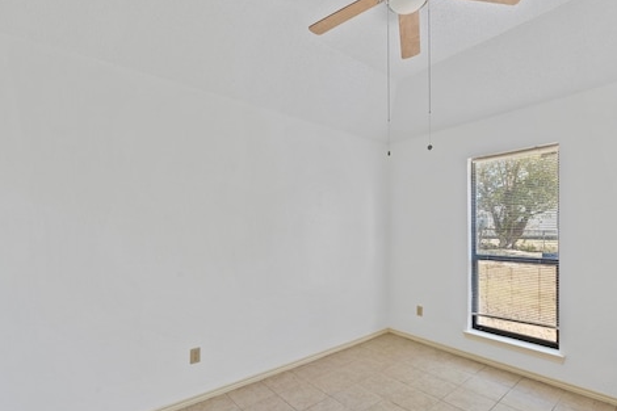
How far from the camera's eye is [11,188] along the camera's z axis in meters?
1.88

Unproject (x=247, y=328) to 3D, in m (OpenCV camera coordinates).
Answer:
(-0.50, 1.05, 2.67)

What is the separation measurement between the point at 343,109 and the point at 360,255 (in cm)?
157

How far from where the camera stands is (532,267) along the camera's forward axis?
2704mm

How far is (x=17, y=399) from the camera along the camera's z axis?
5.87 feet

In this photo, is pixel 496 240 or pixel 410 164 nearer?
pixel 496 240

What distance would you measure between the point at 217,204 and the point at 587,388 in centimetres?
321

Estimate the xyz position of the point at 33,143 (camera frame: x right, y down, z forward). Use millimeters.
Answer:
(-1536, -333, 1956)

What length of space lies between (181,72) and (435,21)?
1.76m

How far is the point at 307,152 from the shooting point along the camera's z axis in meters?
3.22

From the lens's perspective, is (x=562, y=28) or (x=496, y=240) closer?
(x=562, y=28)

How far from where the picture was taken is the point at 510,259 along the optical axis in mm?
2857

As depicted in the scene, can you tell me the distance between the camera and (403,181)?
12.3 feet

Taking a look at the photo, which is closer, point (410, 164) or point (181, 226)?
point (181, 226)

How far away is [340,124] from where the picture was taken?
134 inches

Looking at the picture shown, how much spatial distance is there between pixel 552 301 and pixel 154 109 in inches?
136

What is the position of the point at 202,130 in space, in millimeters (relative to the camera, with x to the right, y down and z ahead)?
(-792, -555, 2570)

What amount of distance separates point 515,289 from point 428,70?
212 cm

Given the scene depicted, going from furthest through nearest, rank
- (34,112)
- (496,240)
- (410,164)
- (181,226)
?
(410,164) → (496,240) → (181,226) → (34,112)

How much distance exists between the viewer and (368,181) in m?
3.75

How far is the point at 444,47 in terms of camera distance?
8.04 feet

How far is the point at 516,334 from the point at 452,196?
1432 mm

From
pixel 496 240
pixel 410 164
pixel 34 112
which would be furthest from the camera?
pixel 410 164
